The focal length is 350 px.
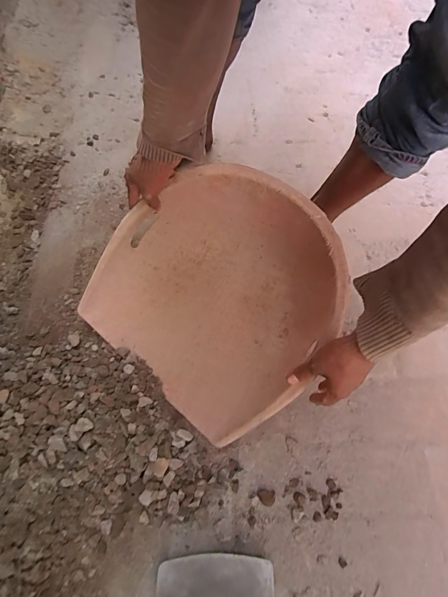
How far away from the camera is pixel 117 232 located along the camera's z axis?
0.656m

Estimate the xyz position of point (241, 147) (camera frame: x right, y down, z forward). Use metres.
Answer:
(0.046, -0.396, 0.921)

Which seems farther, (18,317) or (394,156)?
(18,317)

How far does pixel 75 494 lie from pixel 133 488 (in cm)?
9.2

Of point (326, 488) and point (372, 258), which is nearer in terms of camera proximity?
point (326, 488)

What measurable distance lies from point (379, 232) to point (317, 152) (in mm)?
281

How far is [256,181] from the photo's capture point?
2.003 feet

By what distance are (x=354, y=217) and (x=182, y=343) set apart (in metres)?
0.503

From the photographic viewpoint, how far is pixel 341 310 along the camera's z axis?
557mm

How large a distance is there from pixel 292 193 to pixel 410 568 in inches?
24.20

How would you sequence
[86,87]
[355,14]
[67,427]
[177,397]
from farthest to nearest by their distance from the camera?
[355,14] → [86,87] → [177,397] → [67,427]

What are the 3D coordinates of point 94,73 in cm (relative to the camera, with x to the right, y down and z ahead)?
(-38.1, -66.1, 103.3)

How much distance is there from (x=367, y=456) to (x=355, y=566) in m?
0.160

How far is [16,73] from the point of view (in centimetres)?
101.9

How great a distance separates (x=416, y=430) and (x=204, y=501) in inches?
15.21

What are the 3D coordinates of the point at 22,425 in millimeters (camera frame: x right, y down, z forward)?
(-323, 203, 563)

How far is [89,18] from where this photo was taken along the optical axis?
1198 mm

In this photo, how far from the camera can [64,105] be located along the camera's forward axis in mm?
985

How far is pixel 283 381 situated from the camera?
0.621 metres

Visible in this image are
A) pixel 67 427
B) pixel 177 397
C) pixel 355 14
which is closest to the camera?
pixel 67 427

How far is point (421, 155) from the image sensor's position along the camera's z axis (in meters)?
0.501

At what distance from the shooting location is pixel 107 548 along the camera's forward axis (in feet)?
1.768

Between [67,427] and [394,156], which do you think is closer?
[394,156]
